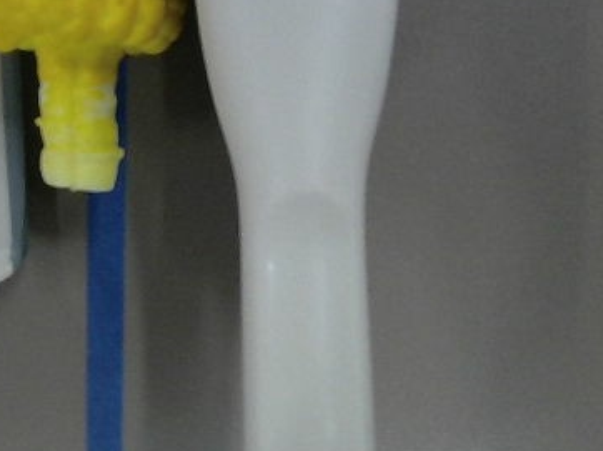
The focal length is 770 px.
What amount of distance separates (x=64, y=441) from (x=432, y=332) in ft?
0.35

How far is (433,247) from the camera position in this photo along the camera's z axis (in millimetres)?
212

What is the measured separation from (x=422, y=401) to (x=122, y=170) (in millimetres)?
105

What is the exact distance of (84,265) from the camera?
20.3cm

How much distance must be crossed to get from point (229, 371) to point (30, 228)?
66 millimetres

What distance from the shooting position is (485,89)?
0.21 metres

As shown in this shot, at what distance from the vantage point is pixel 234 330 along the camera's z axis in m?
0.21

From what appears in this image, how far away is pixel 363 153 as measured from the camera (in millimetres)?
133

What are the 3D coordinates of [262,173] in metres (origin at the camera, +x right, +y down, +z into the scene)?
(-0.007, -0.009, 0.129)

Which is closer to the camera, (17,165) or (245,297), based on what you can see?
(245,297)

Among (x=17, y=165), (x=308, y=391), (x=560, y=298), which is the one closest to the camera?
(x=308, y=391)

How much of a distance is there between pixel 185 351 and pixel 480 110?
102mm

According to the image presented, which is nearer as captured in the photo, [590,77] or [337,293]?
[337,293]

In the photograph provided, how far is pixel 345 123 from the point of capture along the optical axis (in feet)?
0.43

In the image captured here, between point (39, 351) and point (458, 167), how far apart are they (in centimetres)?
12.4

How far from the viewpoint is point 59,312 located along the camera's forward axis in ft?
0.67

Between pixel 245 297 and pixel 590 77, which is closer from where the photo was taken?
pixel 245 297

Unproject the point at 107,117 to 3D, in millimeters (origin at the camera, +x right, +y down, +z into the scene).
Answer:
(-43, -24, 169)

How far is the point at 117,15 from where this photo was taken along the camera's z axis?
0.508 feet

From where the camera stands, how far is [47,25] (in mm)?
154

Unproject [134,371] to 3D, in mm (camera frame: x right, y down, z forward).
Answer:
(-46, 40, 209)

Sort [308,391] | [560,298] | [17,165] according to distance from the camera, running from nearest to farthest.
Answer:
[308,391] < [17,165] < [560,298]
